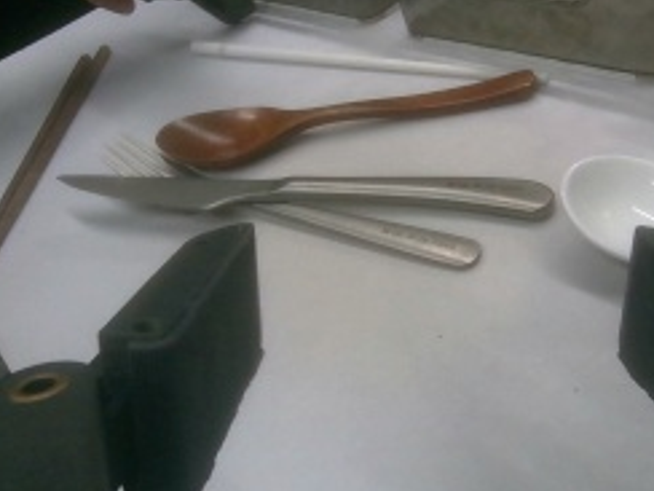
between point (x=146, y=44) and point (x=459, y=79) which is further from camera
point (x=146, y=44)
Depth to point (x=312, y=411), please.
about 0.18 m
In this picture, how far from the camera is point (x=49, y=181)?
about 0.34 m
Depth estimate for point (x=371, y=304), please.
about 0.20 m
Depth to point (x=585, y=84), please.
about 0.24 m
Distance of point (x=615, y=135) from the lens?
about 0.22 m
